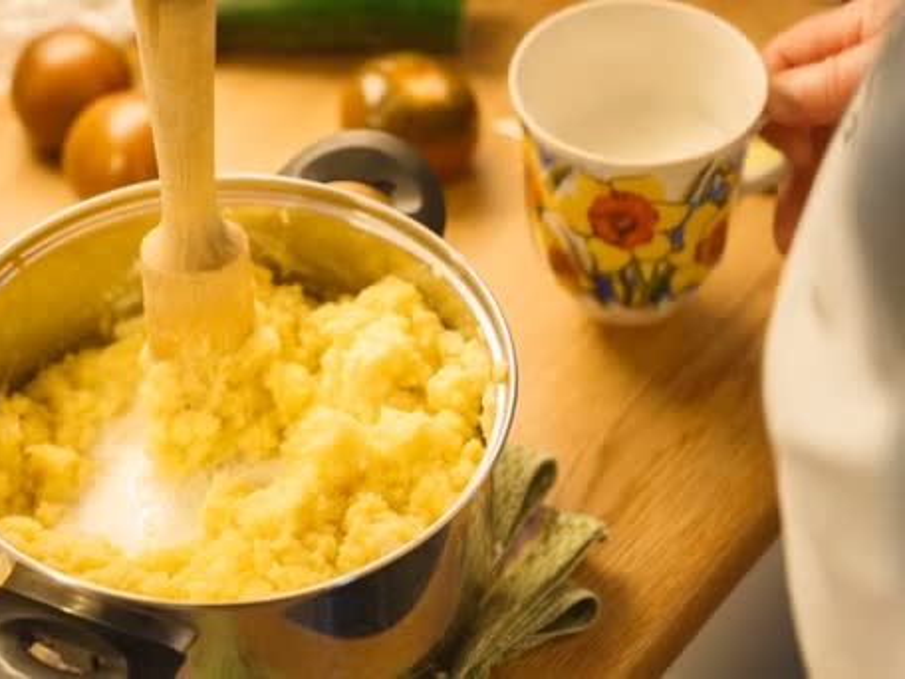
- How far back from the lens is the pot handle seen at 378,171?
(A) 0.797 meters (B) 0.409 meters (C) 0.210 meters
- A
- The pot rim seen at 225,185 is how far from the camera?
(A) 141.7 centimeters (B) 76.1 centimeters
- B
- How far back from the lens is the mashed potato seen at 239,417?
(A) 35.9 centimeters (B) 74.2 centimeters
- B
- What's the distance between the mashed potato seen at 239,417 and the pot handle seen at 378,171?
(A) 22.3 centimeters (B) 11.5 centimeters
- B
